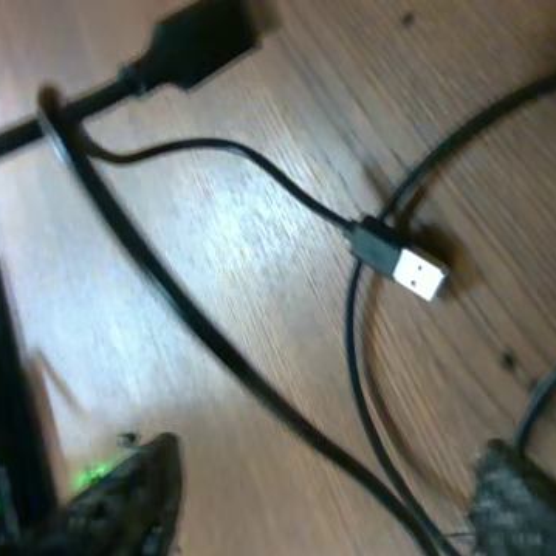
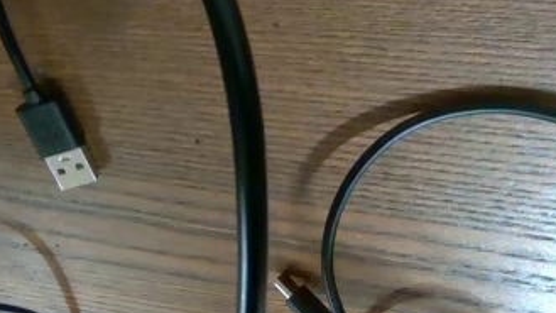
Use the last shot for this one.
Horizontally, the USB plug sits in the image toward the left.
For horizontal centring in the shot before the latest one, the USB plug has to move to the left.
